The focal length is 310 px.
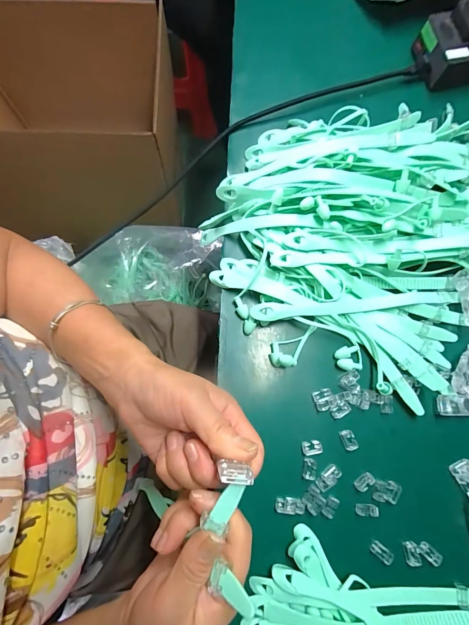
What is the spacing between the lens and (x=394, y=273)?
1.046ft

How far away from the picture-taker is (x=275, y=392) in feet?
0.979

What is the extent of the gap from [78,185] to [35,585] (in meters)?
0.748

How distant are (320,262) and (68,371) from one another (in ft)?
0.849

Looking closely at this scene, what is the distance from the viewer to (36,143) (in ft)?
2.087

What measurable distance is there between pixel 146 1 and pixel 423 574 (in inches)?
42.06

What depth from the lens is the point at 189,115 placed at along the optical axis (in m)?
1.154

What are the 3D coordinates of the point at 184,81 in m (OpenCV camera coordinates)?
(-0.166, -0.725, 1.027)

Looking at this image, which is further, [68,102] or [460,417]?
[68,102]

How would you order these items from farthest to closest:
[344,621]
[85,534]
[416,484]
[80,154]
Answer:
1. [80,154]
2. [416,484]
3. [85,534]
4. [344,621]

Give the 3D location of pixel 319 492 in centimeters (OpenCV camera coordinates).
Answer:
(7.5, 16.2, 27.0)

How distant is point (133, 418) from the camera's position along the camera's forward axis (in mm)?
219

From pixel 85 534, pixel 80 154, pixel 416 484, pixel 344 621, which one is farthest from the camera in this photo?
pixel 80 154

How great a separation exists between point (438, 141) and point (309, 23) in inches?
8.75

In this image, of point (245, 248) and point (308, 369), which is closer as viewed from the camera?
point (308, 369)

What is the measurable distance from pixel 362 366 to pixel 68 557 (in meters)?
0.303

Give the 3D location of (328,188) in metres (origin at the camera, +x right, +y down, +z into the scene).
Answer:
(0.089, -0.117, 0.311)

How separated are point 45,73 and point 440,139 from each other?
1.024 metres

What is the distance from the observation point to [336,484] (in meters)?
0.272

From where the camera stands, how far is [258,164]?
1.135 ft

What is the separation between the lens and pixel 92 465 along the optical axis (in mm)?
272

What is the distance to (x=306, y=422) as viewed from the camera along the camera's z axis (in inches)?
11.41
